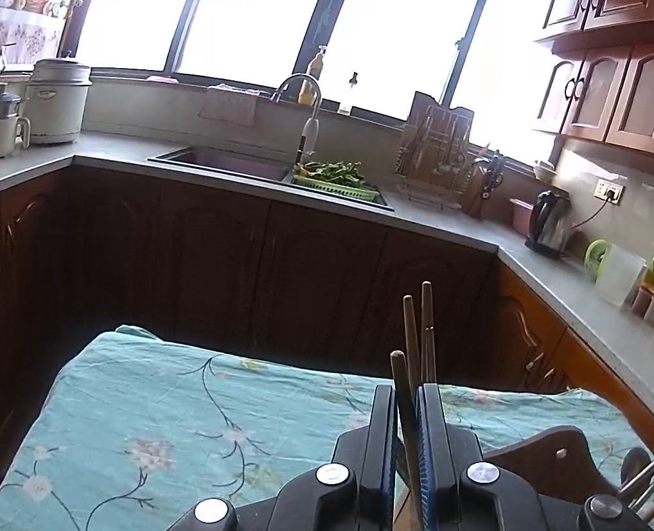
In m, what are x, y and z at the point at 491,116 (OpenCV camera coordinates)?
(0.817, -0.792, 1.849)

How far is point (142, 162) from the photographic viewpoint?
1.10 m

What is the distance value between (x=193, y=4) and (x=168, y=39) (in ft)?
0.68

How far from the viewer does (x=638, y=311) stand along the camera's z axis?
2.988ft

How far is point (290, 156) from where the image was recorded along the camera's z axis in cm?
163.7

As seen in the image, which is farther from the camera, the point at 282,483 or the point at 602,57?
the point at 602,57

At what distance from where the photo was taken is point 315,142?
1.61 metres

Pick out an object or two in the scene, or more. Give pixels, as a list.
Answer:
- grey counter (124, 149)

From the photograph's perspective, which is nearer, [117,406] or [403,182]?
[117,406]

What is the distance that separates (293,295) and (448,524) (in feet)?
3.89

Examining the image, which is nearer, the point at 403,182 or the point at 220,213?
the point at 220,213

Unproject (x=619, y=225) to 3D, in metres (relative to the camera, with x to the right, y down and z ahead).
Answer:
(1.226, -0.198, 1.369)

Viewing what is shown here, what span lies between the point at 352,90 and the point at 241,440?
1.67 metres

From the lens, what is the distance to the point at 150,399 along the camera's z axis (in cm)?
36.9

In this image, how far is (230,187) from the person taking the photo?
1.11 meters

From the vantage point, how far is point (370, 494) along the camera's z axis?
73mm

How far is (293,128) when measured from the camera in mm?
1599

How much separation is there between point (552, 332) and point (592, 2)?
4.520 feet
